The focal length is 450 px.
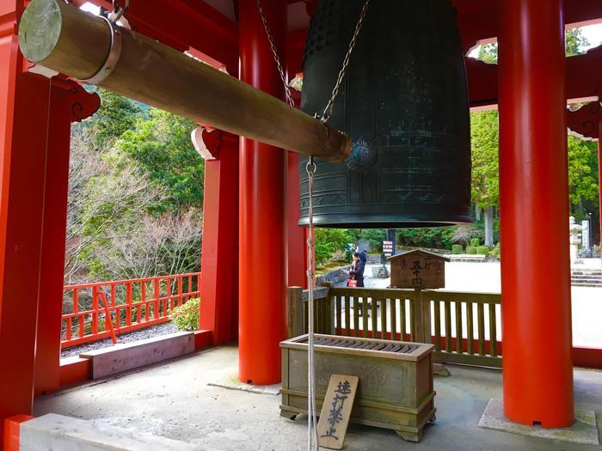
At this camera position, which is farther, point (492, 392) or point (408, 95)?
point (492, 392)

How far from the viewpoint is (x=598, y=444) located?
10.1ft

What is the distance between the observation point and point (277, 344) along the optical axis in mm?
4512

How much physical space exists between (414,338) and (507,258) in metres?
1.84

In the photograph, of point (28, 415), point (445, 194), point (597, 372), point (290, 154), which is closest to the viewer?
point (445, 194)

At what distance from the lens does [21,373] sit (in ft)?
10.1

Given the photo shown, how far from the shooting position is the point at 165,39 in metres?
4.42

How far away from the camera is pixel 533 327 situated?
336 cm

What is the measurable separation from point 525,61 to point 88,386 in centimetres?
483

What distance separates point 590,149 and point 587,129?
21527 mm

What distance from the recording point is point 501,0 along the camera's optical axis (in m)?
3.62

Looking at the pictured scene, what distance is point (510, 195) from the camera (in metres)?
3.51

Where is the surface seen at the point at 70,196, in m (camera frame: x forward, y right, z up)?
(10.27, -5.27, 0.67)

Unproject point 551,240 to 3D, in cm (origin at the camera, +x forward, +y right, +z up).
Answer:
(332, 185, -11)

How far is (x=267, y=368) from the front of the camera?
446cm

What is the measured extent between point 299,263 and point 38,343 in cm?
340

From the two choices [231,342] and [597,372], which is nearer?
[597,372]

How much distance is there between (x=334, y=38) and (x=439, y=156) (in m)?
0.78

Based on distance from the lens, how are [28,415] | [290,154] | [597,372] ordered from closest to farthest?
[28,415]
[597,372]
[290,154]

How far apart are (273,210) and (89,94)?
2.19 meters

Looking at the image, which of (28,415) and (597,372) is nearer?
(28,415)

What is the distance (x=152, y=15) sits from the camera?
4258 mm

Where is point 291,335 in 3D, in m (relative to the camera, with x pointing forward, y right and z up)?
(4.57, -0.10, -1.12)
